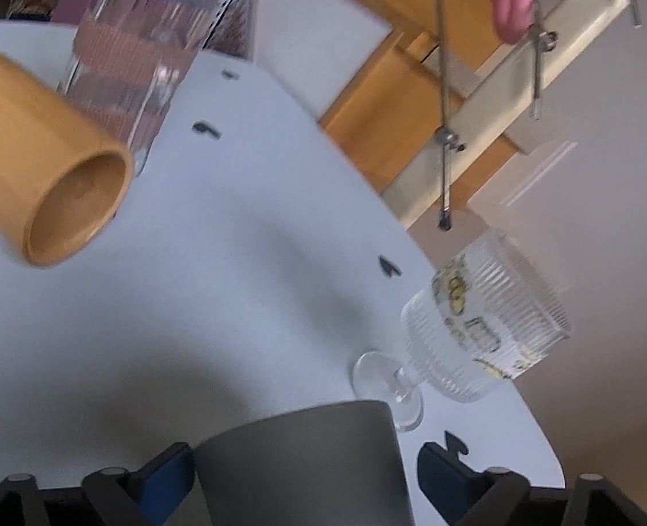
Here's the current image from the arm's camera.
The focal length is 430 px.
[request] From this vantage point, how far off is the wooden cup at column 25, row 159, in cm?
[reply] around 14.6 cm
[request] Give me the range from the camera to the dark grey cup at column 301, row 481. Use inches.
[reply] around 4.1 in
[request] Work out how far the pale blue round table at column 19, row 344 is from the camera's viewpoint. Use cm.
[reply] around 14.7 cm
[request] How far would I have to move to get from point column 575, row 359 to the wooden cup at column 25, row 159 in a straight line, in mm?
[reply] around 1021 mm
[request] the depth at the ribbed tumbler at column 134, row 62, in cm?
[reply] around 19.5 cm
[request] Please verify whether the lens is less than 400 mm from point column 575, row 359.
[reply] no
